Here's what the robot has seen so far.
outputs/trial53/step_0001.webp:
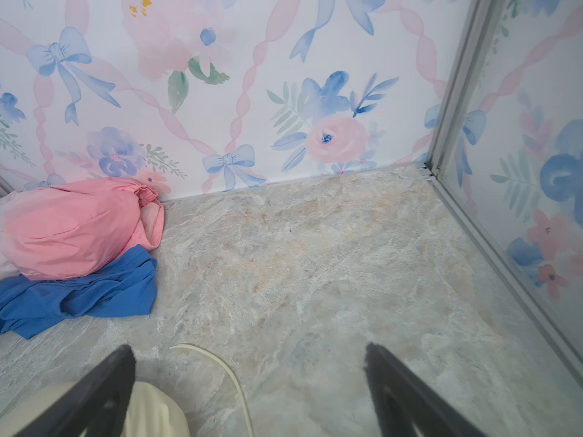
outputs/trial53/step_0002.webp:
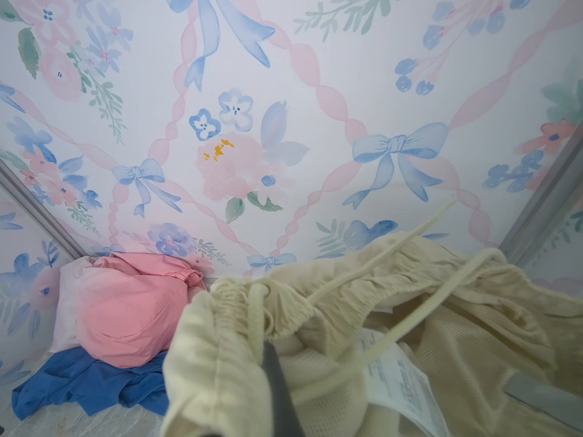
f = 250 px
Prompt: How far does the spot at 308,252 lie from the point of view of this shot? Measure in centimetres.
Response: 66.6 cm

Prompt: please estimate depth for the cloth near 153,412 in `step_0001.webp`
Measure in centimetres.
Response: 28.2 cm

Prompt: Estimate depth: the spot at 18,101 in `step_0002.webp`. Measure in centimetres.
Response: 44.2 cm

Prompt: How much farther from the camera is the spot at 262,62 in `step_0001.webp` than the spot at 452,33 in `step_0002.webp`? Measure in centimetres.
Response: 13.8 cm

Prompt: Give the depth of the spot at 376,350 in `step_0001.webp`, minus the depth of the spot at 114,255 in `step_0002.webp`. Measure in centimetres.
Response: -64.6 cm

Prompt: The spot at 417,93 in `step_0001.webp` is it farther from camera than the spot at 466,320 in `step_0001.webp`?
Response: yep

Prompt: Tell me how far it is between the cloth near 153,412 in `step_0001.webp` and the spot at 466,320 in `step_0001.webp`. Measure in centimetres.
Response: 44.1 cm

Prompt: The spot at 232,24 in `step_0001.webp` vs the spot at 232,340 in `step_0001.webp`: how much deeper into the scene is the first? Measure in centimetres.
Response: 6.2 cm

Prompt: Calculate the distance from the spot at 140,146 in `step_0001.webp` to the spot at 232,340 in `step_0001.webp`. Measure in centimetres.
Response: 50.5 cm

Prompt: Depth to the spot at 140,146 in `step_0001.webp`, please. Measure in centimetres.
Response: 58.1 cm

